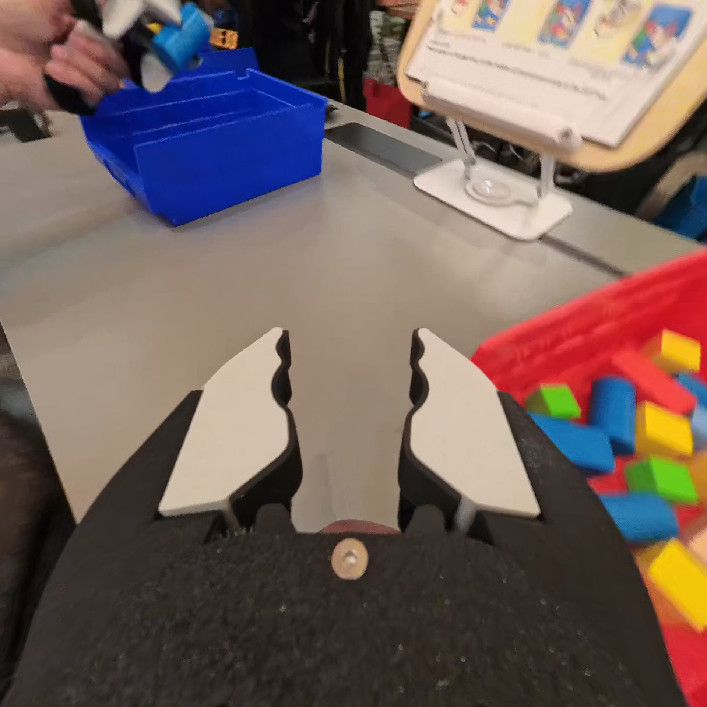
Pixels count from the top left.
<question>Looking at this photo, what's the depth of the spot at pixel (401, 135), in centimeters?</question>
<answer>64.4 centimeters</answer>
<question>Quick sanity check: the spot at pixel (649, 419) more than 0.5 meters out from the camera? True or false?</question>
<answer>false</answer>
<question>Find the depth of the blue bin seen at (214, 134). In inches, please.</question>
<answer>14.2 inches</answer>
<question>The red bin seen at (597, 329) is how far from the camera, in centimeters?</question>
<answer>25.1 centimeters</answer>
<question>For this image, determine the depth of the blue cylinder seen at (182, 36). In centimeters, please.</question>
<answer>30.6 centimeters</answer>
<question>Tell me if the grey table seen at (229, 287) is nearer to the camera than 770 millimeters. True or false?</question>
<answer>true</answer>
